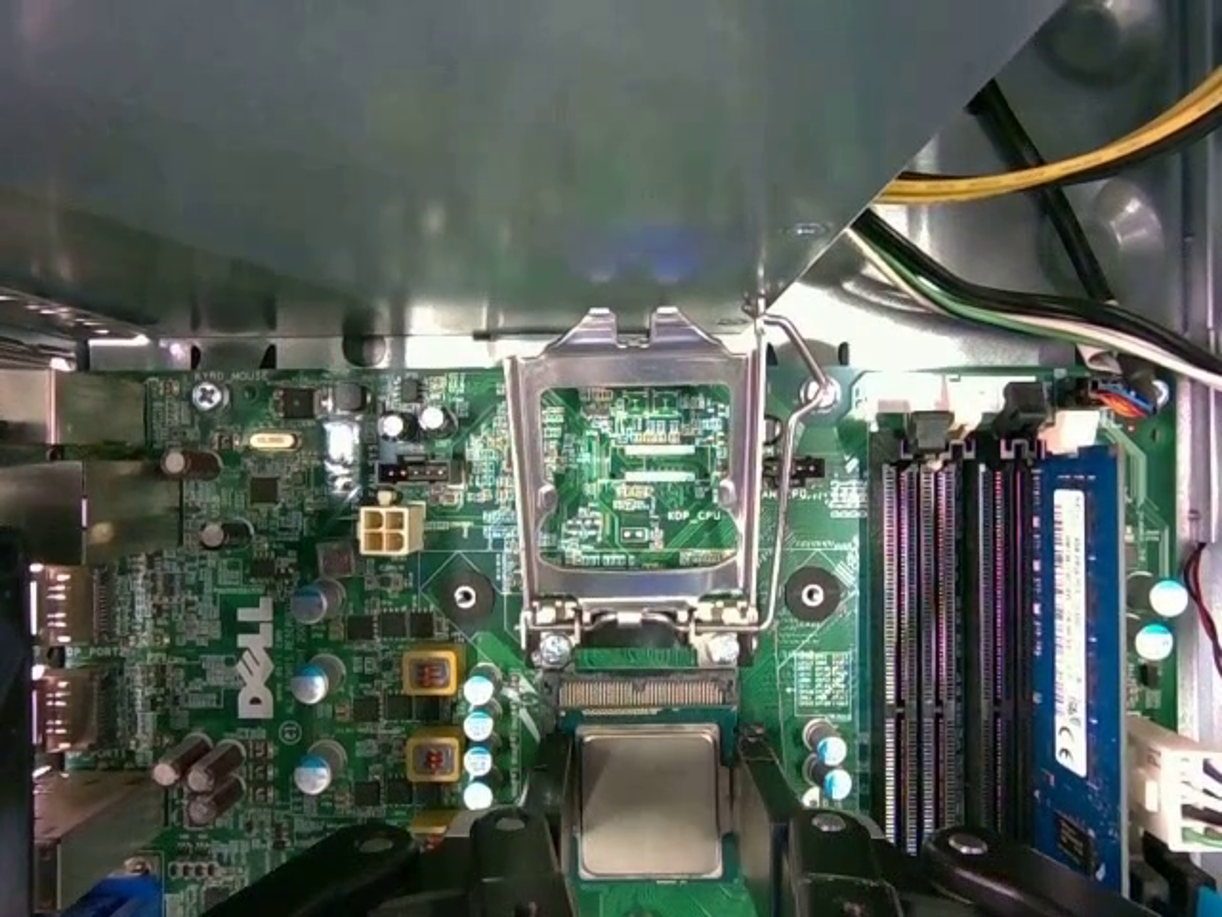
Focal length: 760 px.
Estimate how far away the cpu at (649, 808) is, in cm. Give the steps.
True span ≈ 3.3 cm
Endpoints: (649, 723), (649, 879)
Span in pixels = 879 - 723 = 156 px
Depth = focal length * true span / span in pixels = 760 * 3.3 / 156 = 16.1 cm
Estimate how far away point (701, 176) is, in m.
0.079
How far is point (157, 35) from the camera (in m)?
0.052
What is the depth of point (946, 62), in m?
0.056
